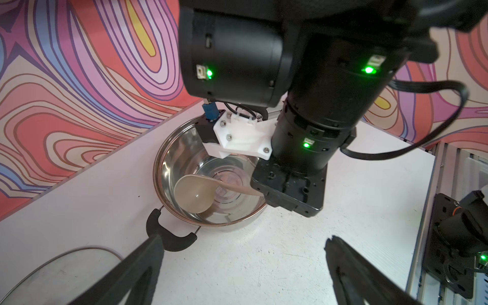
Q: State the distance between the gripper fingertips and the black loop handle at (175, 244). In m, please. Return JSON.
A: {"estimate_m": 0.201}
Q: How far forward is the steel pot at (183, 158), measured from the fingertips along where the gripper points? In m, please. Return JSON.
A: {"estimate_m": 0.288}
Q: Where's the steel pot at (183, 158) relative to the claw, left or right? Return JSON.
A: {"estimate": "left"}
